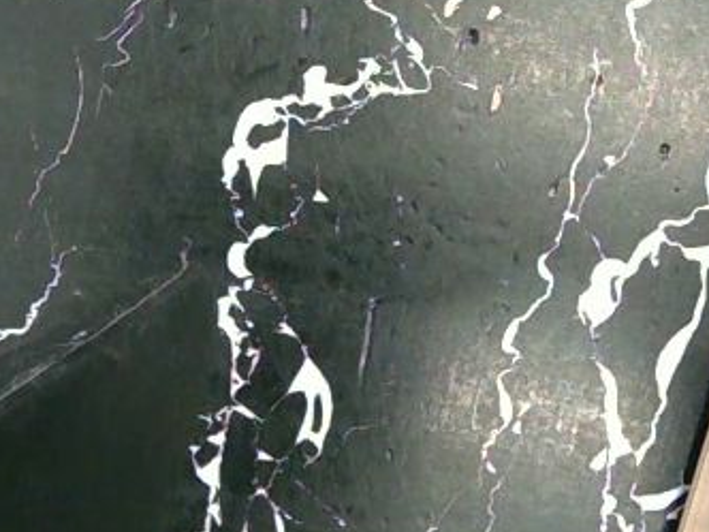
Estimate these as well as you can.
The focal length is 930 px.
What's the length of the vector from the surface at (673, 236) to the surface at (323, 39)?
Options: 11cm | 5cm
Answer: 11cm
I want to know how far the surface at (507, 41) is from the surface at (216, 28).
Options: 4cm | 8cm
Answer: 8cm
Tell me the distance between the camera and the surface at (323, 39).
Options: 26cm | 45cm | 77cm
Answer: 26cm
Less than 10cm between the lens and the surface at (579, 295)?
Options: Yes | No
Answer: No
How much distance separates the camera from the surface at (660, 451)?
Options: 59cm | 27cm
Answer: 27cm
Need depth of the surface at (440, 464) from the camera.
Options: 14cm | 27cm
Answer: 27cm
Could you estimate how far the surface at (507, 41) is from the camera?
Options: 88cm | 163cm | 47cm | 25cm
Answer: 25cm
